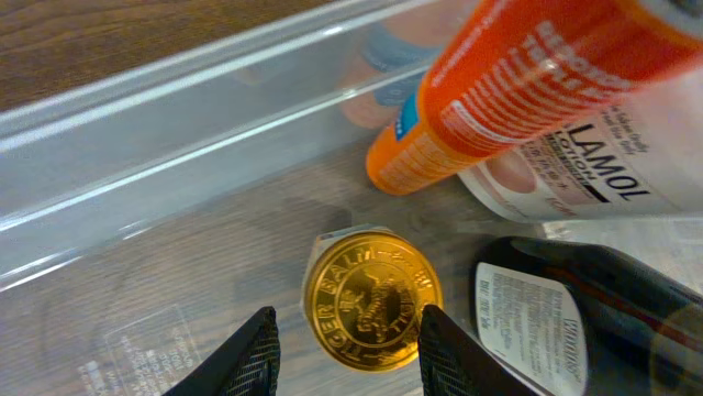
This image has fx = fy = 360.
- Homework: in the wrist camera image, how far above or below the gripper axis is the bottle at (538, 64) (centimeters)? Use a full sentence.
- Viewed through the wrist-mounted camera, the bottle at (538, 64) is displaced vertically from the gripper's boresight by 6.7cm up.
- Relative to the hand, does the bottle at (538, 64) fall on the left or right? Use a full sentence.
- To reach the bottle at (538, 64), the hand has to go right.
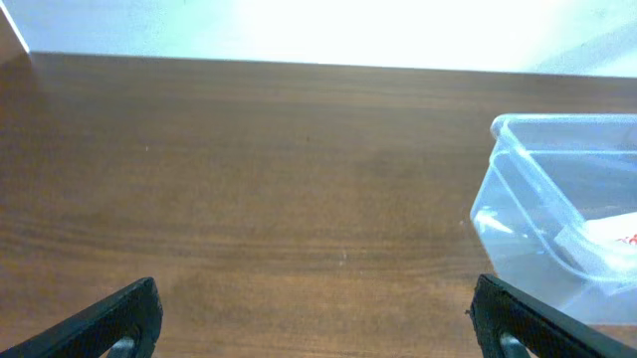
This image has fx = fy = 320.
- Relative to the hand, does the box at (553, 210) fall on the left or right? Use a full sentence.
- To reach the box at (553, 210), the hand has to go right.
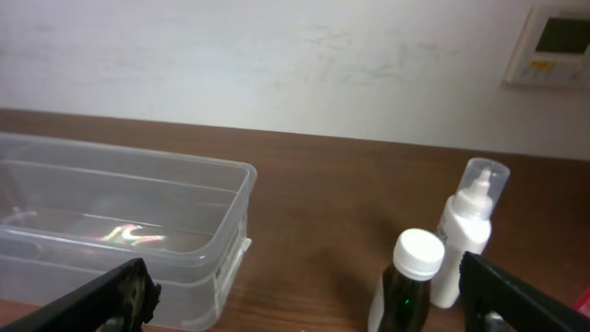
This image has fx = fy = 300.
- Relative to the hand, does the bottle at (398, 313) fall on the left or right? Use a full sentence.
- To reach the bottle at (398, 313), the hand has to go right.
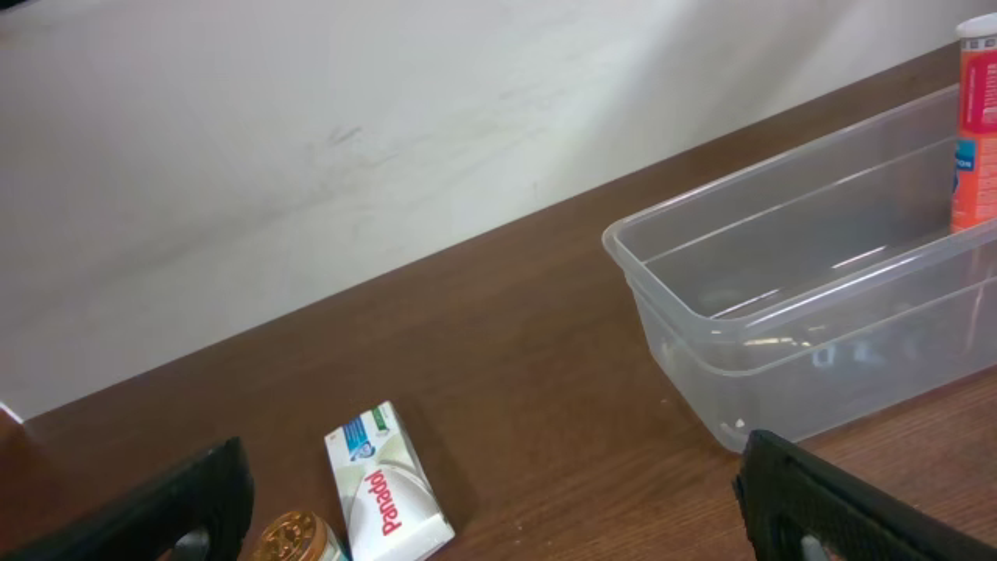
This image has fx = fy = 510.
- Relative to the hand, does the white cap at (971, 31) fall on the left or right? Use a full sentence.
- To reach the white cap at (971, 31), the hand has to go right.
